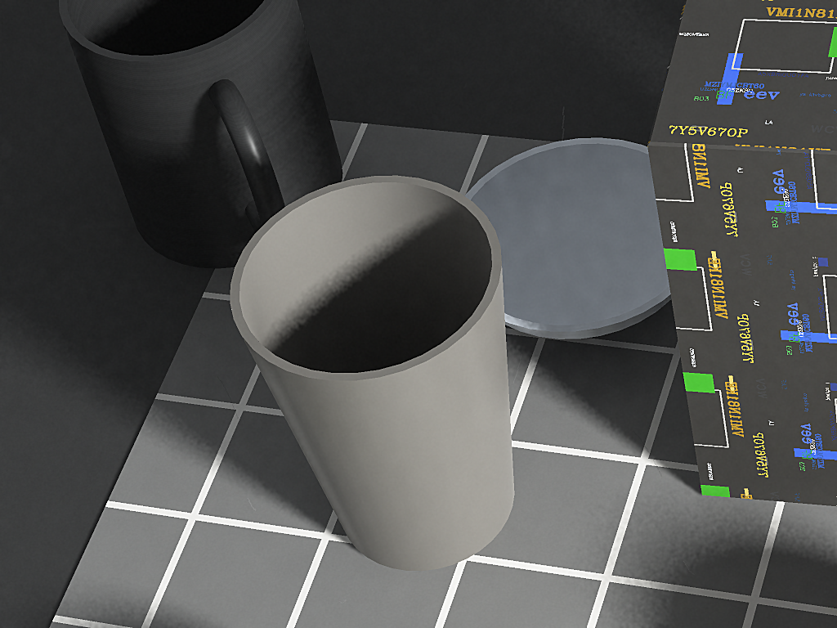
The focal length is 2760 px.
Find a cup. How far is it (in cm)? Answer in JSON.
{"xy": [376, 309], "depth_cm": 90.7}
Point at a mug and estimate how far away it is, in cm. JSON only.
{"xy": [204, 115], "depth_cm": 96.1}
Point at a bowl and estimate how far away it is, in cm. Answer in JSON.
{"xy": [576, 237], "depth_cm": 99.2}
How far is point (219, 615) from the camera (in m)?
0.912
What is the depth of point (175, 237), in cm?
101.2
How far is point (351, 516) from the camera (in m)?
0.893
